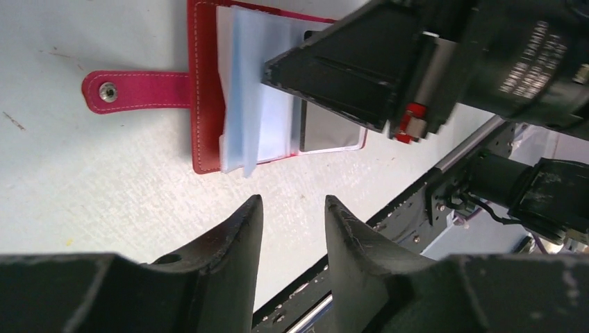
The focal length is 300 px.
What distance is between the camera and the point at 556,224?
321 millimetres

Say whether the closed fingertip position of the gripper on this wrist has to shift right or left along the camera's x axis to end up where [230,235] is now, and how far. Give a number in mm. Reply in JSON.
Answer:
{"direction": "left", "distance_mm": 19}

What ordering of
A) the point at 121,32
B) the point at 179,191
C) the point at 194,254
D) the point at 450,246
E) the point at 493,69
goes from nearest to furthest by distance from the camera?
the point at 194,254, the point at 493,69, the point at 121,32, the point at 179,191, the point at 450,246

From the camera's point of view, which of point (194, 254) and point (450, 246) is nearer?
point (194, 254)

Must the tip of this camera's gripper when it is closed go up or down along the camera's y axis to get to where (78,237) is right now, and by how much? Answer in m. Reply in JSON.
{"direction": "down", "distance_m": 0.025}

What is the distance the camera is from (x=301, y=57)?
0.170m

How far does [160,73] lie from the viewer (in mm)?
171

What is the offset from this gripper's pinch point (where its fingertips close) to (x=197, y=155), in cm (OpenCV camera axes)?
(-6.2, -2.5, 4.4)

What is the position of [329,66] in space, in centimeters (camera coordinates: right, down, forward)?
(1.9, -5.6, 16.5)

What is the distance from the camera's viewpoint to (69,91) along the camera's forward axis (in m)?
0.151

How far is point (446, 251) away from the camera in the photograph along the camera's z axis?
489 millimetres

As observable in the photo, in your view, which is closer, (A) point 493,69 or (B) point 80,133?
(A) point 493,69

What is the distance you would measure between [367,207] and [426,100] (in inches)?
8.08

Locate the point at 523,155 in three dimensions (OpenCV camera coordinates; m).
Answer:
(0.403, -0.022, 0.524)

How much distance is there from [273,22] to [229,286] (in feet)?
0.528

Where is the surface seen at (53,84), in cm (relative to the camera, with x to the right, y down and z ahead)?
(-12.1, -4.1, 14.7)

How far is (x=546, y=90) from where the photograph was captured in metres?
0.127

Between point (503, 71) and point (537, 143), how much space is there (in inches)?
21.57

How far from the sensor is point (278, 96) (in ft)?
0.663

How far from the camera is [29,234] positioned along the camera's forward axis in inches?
6.46

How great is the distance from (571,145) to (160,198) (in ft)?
2.487

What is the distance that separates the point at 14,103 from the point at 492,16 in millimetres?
214

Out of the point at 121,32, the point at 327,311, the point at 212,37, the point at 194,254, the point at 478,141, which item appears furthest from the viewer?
the point at 478,141

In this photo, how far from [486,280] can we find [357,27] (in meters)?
0.148

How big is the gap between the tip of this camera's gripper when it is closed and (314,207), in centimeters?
13.6

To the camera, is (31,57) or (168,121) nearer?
(31,57)

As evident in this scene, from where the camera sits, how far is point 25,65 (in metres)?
0.139
